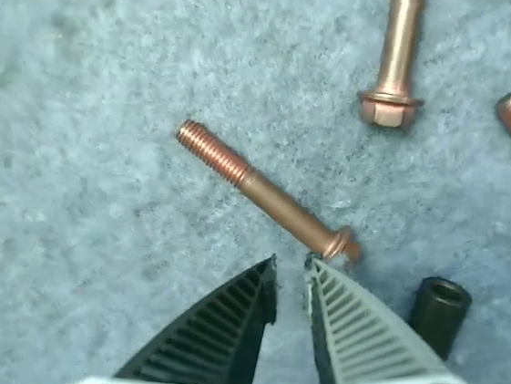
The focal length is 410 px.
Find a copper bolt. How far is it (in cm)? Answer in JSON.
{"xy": [264, 192], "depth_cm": 14.1}
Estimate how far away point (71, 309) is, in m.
0.175
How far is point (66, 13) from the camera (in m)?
0.136
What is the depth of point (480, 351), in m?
0.165
